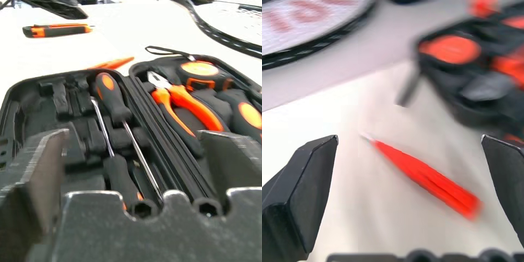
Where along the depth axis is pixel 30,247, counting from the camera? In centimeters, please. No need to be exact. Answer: 7cm
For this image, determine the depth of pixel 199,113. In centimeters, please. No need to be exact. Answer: 23cm
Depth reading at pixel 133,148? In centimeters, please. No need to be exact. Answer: 20cm
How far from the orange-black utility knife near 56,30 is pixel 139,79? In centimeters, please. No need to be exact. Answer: 26cm
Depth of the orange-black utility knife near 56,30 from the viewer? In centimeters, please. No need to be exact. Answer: 44cm
